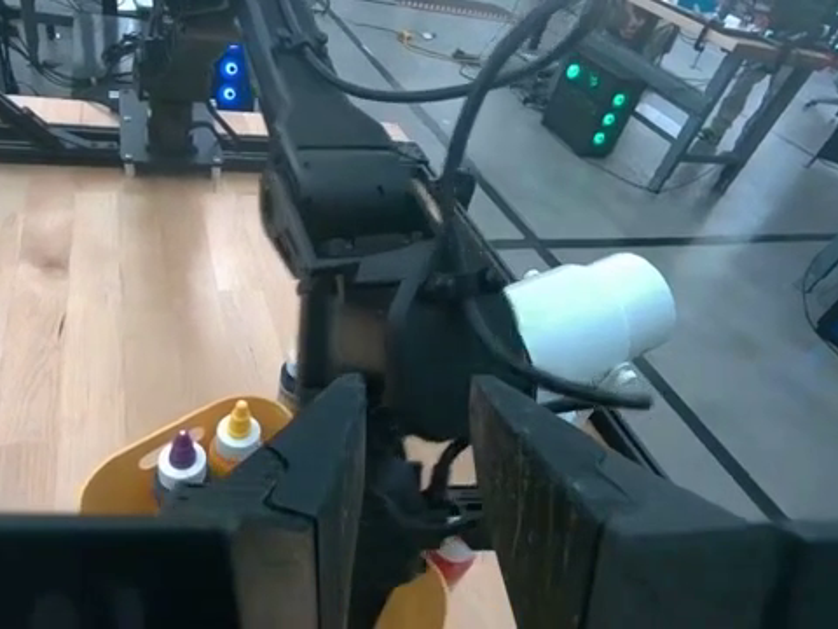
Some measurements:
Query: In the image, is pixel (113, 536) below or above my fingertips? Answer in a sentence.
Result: In the image, pixel (113, 536) is below the fingertips.
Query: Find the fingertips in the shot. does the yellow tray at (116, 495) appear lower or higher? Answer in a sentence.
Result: In the shot, the yellow tray at (116, 495) appears lower than the fingertips.
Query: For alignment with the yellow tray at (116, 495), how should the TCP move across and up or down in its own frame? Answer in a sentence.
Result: The in-plane displacement from the gripper axis to the yellow tray at (116, 495) amounts to 6.6 in left and 6.9 in down.
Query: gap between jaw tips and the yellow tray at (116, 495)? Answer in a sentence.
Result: From the end effector fingertips to the yellow tray at (116, 495) it is 12.3 in.
